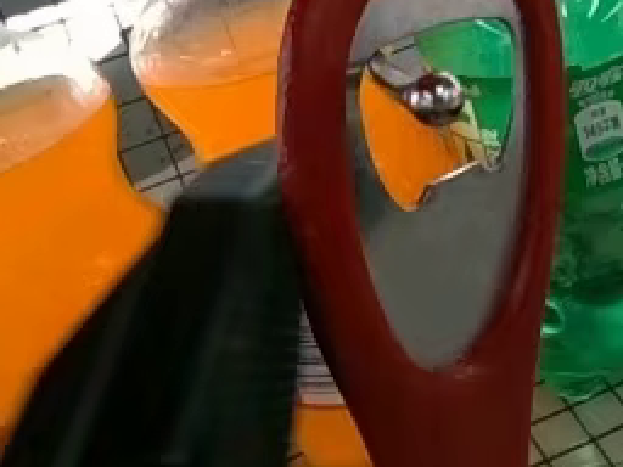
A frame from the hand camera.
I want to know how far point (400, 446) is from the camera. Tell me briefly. Close to 9.5cm.
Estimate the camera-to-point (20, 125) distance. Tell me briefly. The camera is 19.3cm from point (20, 125).
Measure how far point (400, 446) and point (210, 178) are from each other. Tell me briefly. Looks like 3.1cm.
